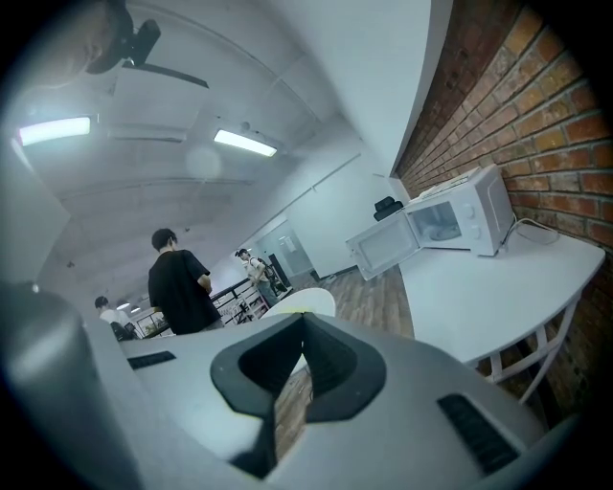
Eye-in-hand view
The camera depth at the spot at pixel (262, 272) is 2.77m.
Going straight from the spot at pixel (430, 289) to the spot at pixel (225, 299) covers 3.57m.
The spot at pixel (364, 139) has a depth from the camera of 2.20m.
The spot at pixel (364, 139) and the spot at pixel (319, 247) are 2.51m apart.
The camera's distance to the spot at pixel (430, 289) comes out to 0.38m.
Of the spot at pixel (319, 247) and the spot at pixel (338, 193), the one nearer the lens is the spot at pixel (338, 193).
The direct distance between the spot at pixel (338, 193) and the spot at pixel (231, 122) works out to 2.40m.
